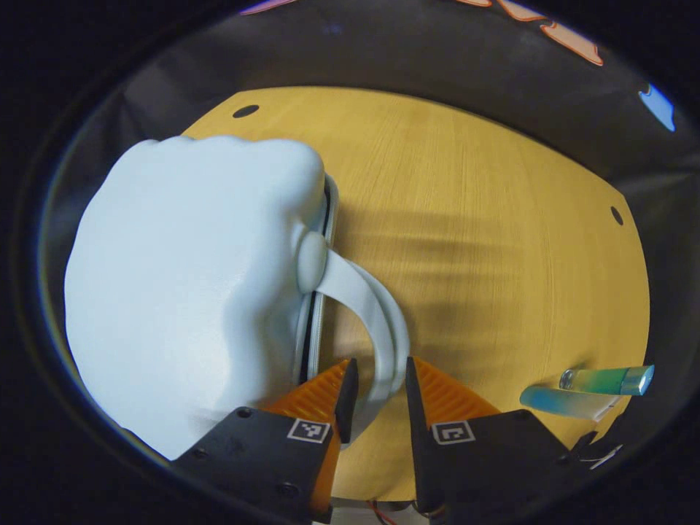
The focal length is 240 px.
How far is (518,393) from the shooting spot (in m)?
0.184

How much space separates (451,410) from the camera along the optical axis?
7.0 centimetres

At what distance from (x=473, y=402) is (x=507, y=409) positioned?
0.215m

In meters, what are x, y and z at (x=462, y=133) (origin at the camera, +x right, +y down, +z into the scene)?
(0.188, -0.265, 0.320)

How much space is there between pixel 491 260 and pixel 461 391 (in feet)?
0.693

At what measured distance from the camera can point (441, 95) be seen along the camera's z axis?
1.072 feet

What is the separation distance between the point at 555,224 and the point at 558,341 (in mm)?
212

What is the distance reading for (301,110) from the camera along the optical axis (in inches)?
13.43

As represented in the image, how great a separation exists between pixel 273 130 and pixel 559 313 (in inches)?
21.52

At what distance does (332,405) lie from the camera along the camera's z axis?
8.5 centimetres

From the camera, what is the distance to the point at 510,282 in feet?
0.764

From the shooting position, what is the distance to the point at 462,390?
0.276 feet

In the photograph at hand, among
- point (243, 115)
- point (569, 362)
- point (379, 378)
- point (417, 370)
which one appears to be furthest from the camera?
point (243, 115)

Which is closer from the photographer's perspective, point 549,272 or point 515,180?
point 549,272

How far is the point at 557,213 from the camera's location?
0.268 meters

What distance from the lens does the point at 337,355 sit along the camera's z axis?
0.665 ft

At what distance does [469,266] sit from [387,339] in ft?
0.511

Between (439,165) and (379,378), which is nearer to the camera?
(379,378)

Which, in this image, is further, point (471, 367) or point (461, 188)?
point (461, 188)

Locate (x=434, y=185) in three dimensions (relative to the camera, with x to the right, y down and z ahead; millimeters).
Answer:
(108, -117, 278)

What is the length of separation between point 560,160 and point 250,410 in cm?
66.2

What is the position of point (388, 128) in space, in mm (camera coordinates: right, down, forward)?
(52, -247, 318)

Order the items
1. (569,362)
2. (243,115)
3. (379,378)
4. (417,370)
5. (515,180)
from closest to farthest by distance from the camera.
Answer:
(417,370) → (379,378) → (569,362) → (515,180) → (243,115)
